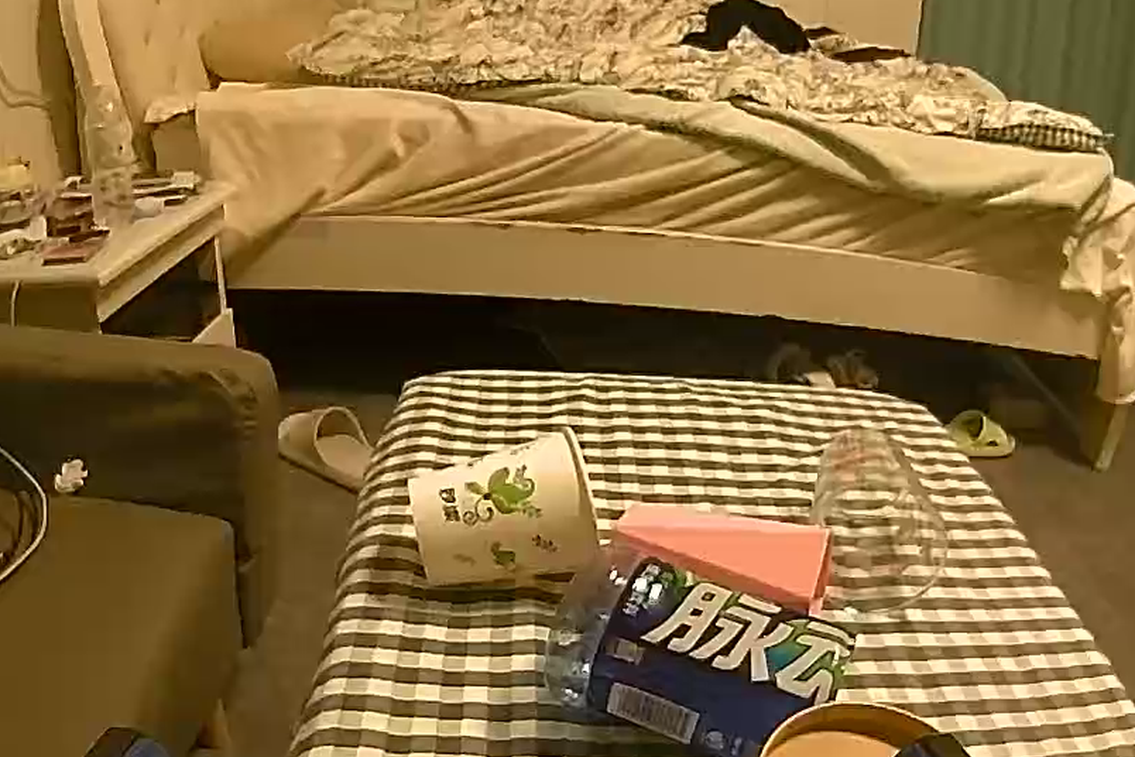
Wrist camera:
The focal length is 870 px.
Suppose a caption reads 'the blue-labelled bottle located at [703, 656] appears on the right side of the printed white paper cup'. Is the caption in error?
no
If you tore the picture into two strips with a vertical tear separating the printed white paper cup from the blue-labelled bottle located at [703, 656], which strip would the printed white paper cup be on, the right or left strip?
left
